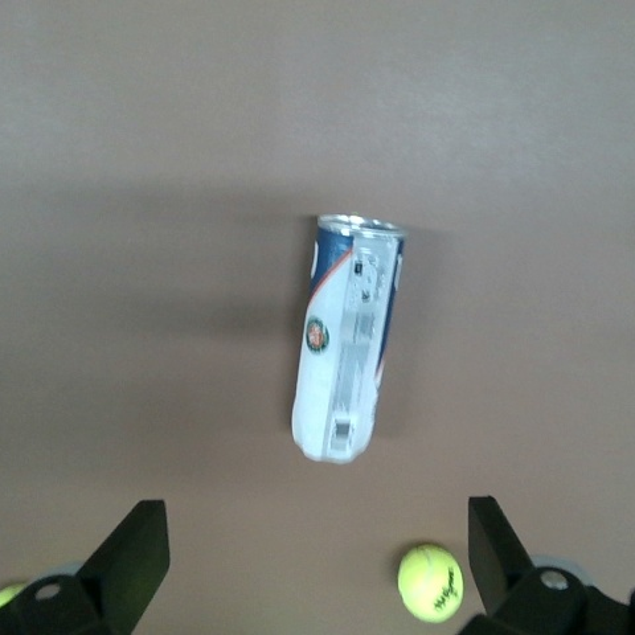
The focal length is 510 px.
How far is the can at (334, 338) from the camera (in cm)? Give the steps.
Physical span: about 7.0 cm
Endpoints: (303, 334), (386, 345)
Span in pixels = sqrt((386 - 303)^2 + (345 - 334)^2) = 84 px
Depth = focal length * physical span / span in pixels = 510 * 7.0 / 84 = 42.5 cm
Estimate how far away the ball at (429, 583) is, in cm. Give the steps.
Physical span: about 6.8 cm
Endpoints: (397, 583), (463, 583)
Span in pixels = 463 - 397 = 66 px
Depth = focal length * physical span / span in pixels = 510 * 6.8 / 66 = 52.5 cm
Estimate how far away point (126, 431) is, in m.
0.526
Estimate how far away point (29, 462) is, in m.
0.539
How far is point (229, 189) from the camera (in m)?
0.451
